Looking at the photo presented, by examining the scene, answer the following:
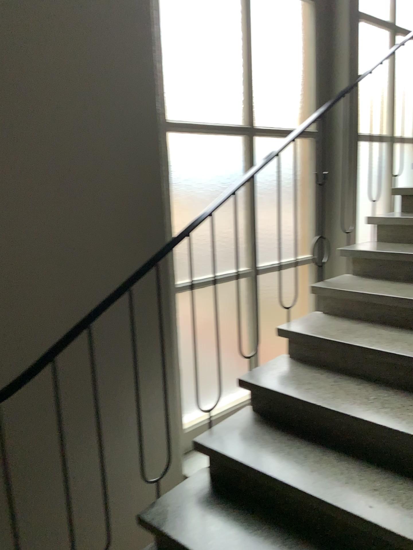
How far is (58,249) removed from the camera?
177 cm

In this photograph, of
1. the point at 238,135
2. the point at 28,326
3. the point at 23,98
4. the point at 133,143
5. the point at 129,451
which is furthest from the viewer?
the point at 238,135

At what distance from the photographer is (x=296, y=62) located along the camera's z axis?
2949 millimetres

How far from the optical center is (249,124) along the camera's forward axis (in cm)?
267

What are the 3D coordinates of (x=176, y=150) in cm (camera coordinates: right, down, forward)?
(-15, -62, 241)

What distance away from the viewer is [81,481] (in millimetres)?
1944

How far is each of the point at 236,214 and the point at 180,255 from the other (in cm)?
46

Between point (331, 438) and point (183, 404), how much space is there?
881 mm

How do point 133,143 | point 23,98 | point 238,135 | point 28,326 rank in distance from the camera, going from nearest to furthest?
point 23,98 < point 28,326 < point 133,143 < point 238,135

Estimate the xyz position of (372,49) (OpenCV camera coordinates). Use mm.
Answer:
(1323, -1746, 3643)

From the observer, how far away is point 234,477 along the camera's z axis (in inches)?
70.8

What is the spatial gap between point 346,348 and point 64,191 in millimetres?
1370

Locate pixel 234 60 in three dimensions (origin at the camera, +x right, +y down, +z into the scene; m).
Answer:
(0.16, -1.19, 2.61)

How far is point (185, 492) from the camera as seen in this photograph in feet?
5.88

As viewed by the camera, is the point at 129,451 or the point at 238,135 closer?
the point at 129,451

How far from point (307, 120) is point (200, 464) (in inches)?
83.7

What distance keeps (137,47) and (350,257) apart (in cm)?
163

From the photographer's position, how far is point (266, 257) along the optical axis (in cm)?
306

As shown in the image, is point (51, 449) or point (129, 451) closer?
point (51, 449)

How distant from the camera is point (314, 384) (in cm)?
199

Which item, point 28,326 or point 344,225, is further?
point 344,225

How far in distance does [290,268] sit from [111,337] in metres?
1.71

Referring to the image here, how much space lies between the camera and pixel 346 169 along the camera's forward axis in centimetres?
304
